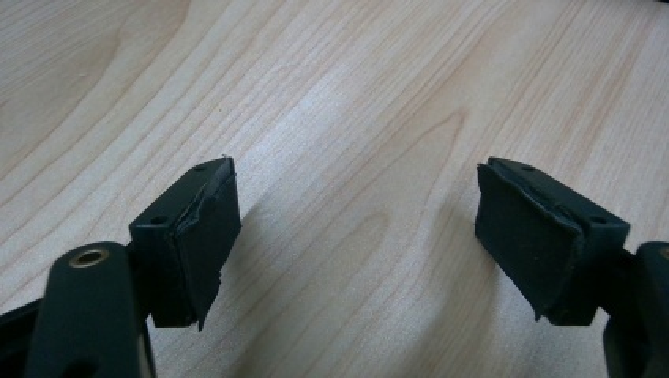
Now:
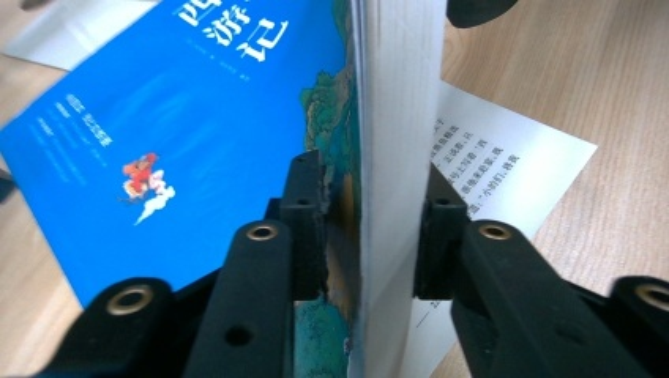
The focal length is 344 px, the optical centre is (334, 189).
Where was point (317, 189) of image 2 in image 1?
on the gripper
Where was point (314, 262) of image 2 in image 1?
on the gripper
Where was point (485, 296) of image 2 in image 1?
on the gripper
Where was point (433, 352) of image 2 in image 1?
out of view
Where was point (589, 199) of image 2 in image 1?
out of view
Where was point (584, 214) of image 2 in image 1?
out of view
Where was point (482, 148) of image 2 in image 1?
out of view
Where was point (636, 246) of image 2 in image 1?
out of view
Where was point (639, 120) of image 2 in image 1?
out of view
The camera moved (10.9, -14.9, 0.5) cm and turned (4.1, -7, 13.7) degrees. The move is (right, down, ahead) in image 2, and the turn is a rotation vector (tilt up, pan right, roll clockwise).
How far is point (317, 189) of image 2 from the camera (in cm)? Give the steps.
In image 1: it moves with the camera, so can't triangulate
Depth by eye ≈ 8.6 cm
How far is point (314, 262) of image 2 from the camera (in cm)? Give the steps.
In image 1: it moves with the camera, so can't triangulate
Depth by eye ≈ 8.1 cm
